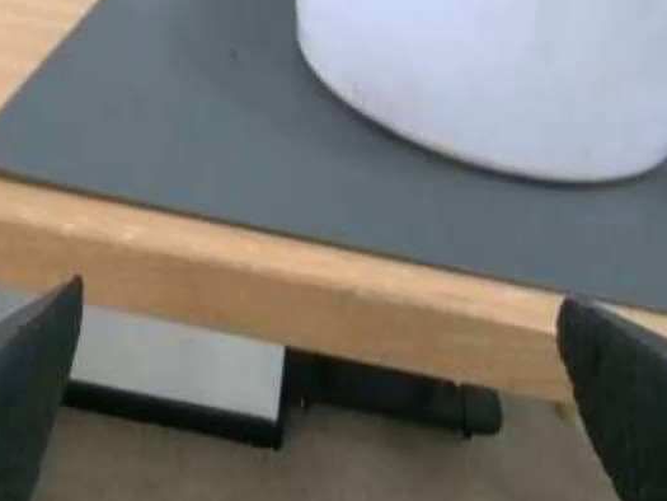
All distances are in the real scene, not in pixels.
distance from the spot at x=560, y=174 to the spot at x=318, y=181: 10 centimeters
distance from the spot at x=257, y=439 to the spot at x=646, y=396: 114 centimeters
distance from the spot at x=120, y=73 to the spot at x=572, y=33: 20 centimeters
